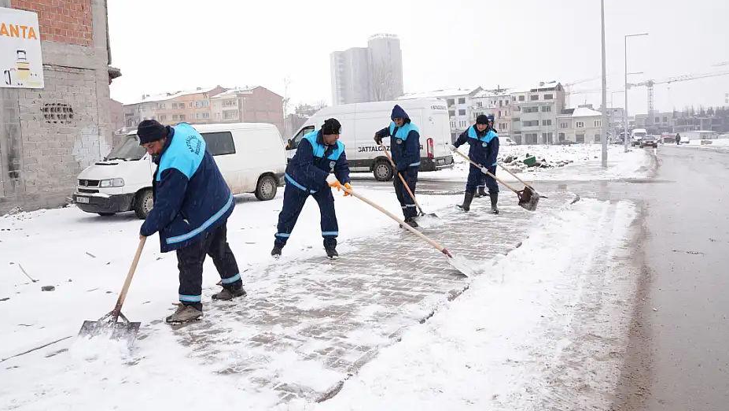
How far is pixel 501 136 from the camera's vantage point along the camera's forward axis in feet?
256

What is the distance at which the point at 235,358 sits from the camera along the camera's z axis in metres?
3.93

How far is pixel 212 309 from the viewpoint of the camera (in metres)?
5.07

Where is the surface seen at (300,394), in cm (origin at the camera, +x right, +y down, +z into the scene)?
(-38, 112, 336)

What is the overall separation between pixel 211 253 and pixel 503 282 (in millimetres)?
2926

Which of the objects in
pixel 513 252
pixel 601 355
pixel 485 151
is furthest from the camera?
pixel 485 151

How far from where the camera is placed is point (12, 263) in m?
7.42

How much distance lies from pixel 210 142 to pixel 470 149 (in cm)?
551

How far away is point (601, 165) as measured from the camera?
2448cm

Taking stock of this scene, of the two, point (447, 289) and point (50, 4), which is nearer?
point (447, 289)

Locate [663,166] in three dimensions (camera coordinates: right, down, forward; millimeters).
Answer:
(12590, -1642, 24297)

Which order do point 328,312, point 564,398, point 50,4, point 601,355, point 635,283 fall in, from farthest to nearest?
point 50,4
point 635,283
point 328,312
point 601,355
point 564,398

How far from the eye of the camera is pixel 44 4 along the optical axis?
12.4 meters

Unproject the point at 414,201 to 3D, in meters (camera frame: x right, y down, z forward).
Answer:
(0.80, -0.06, 9.11)

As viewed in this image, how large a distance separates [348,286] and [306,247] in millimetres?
2263

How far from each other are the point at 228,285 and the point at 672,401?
3682mm

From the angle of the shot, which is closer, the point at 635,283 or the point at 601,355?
the point at 601,355

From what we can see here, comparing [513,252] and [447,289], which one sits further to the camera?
[513,252]

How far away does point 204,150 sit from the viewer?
488 centimetres

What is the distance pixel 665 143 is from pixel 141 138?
79.0 m

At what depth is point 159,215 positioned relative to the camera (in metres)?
4.45

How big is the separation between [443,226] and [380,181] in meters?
9.61

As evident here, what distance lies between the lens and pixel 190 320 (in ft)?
15.5
